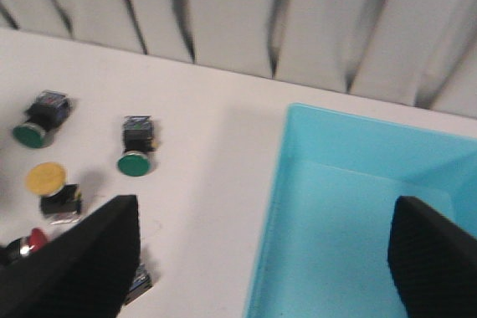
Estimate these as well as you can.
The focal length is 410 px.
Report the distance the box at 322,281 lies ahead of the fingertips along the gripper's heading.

Approx. 26 cm

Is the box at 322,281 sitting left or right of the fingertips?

Right

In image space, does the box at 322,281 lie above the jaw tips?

No

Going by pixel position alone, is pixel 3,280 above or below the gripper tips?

Below

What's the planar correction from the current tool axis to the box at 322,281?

6 cm to the right, 25 cm down

